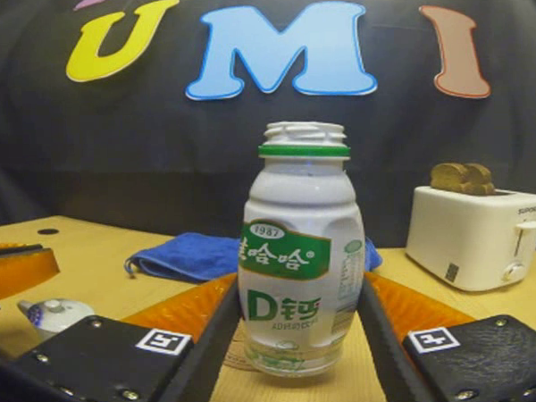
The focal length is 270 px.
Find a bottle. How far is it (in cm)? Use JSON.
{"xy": [301, 238], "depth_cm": 10.1}
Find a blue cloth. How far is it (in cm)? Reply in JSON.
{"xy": [194, 257], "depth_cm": 33.5}
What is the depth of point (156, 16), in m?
0.487
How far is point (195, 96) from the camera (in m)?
0.494
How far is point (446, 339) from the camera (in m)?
0.061
